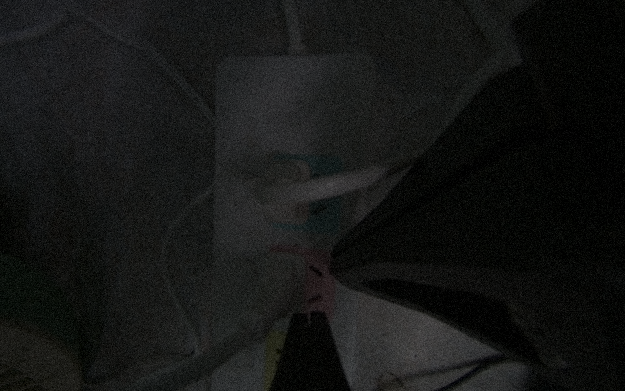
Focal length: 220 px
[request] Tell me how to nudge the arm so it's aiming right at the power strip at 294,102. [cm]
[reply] 0.7 cm left and 7.9 cm up, then it's aligned.
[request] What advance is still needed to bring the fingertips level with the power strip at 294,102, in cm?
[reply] 5.2 cm forward.
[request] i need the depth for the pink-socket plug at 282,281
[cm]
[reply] Roughly 9.6 cm from the viewpoint.
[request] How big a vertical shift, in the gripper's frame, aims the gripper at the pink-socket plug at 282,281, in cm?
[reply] The pink-socket plug at 282,281 is 1.4 cm up.
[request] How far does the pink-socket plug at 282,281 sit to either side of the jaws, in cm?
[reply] It's 1.2 cm left.
